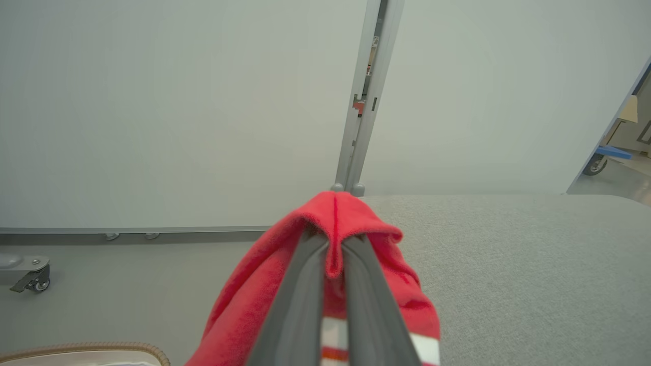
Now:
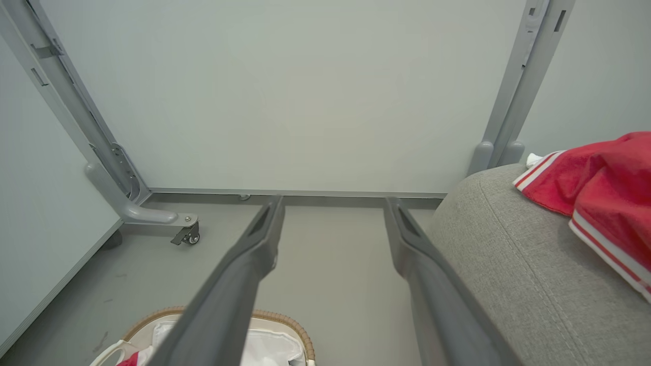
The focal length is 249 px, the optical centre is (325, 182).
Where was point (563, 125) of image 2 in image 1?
[387, 173]
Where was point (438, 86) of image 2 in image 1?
[298, 141]
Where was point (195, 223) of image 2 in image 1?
[45, 267]
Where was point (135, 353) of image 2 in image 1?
out of view
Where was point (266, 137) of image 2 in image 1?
[141, 173]
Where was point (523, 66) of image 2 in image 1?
[355, 132]
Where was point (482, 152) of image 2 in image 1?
[335, 192]
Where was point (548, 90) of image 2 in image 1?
[373, 149]
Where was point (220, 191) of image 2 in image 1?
[82, 229]
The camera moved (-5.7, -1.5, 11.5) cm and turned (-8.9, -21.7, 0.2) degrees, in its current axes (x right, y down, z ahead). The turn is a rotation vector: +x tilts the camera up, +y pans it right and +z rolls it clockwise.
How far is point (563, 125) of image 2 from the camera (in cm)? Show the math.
Same point in image 1: (387, 173)
Lens distortion: too large to triangulate
Depth by eye ≈ 53.0 cm
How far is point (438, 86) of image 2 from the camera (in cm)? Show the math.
Same point in image 1: (298, 141)
Lens distortion: small
Without the rotation = (298, 141) rotated by (8.9, 21.7, -0.2) degrees = (395, 97)
Parallax in x = 395 - 438 = -43 px
Pixels from centre = 395 - 325 = 70 px
Depth = (focal length × move right - pixels from centre × move ahead) / parallax = (249 × (-5.7) - 70 × 11.5) / (-43) = (-1419.3 - 805) / (-43) = -2224.3 / (-43) = 51.7 cm
